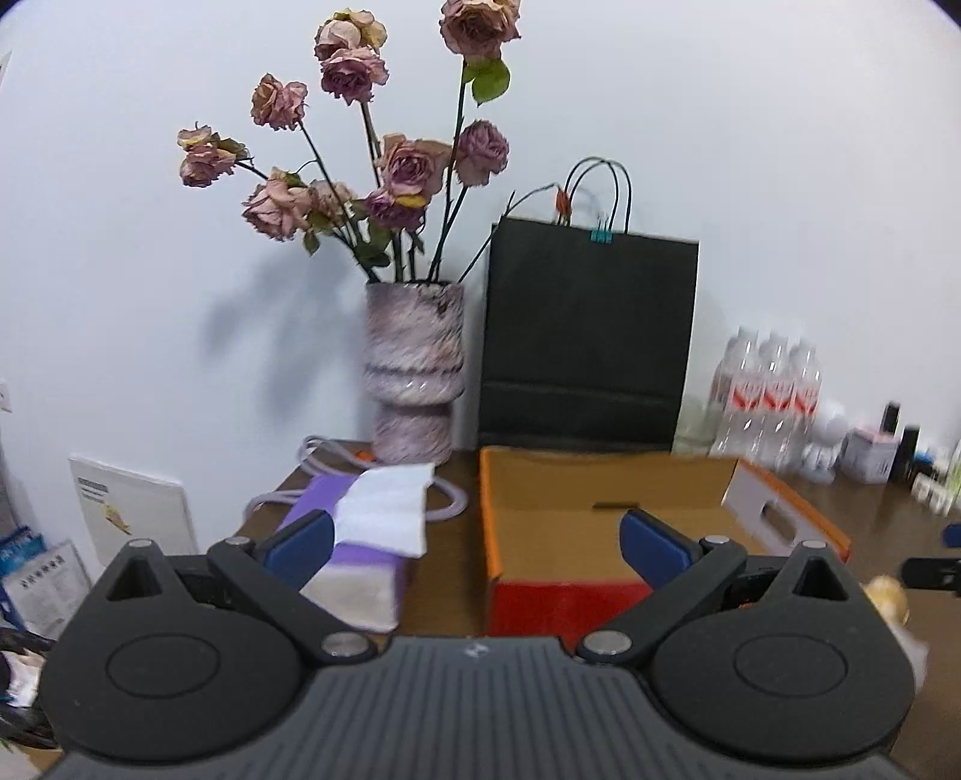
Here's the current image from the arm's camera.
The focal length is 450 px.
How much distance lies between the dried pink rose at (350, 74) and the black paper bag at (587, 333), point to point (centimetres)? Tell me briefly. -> About 39 centimetres, straight-line.
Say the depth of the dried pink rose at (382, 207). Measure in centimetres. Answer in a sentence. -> I'd estimate 41 centimetres.
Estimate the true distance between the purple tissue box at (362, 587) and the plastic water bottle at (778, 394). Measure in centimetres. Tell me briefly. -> 64 centimetres
